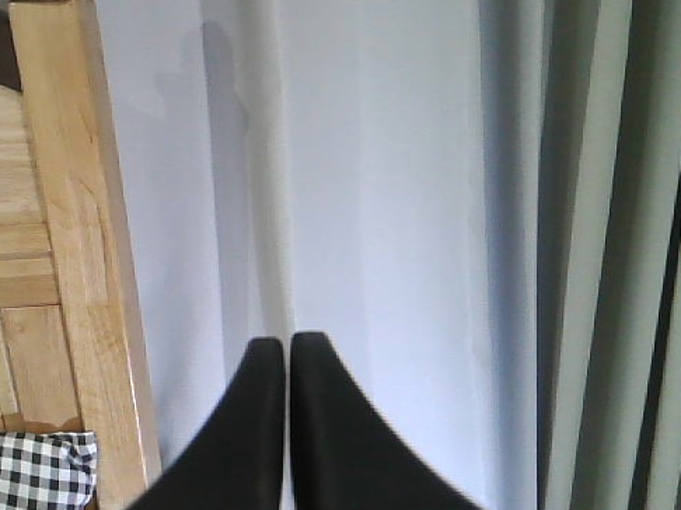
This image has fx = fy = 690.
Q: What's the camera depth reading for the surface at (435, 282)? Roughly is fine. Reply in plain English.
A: 83 cm or so.
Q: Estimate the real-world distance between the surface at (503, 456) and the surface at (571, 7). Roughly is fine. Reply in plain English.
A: approx 60 cm
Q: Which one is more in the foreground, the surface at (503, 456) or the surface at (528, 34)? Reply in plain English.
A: The surface at (528, 34).
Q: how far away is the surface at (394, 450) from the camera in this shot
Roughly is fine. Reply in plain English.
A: The surface at (394, 450) sits about 9 cm away.
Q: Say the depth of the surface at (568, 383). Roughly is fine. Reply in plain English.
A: It's 99 cm away.
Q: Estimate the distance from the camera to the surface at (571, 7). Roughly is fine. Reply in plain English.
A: Around 83 cm.
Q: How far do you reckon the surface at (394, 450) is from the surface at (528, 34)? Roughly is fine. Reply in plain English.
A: About 80 cm, straight-line.
